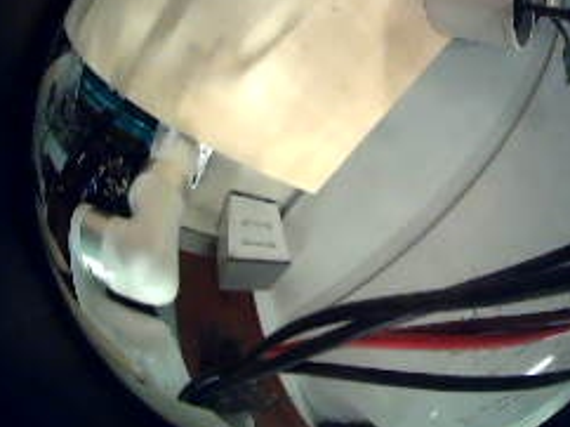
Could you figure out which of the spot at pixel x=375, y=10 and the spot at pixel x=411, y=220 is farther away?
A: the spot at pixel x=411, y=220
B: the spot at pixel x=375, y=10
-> A
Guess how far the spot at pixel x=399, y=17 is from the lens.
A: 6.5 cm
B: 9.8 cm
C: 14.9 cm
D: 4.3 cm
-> C
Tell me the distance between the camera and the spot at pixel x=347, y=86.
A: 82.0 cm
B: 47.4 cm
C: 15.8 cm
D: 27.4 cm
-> D
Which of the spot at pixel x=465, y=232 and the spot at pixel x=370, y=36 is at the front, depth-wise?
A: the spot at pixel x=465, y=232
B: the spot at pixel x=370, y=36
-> B
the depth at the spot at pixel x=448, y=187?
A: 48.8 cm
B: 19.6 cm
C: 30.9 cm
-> A
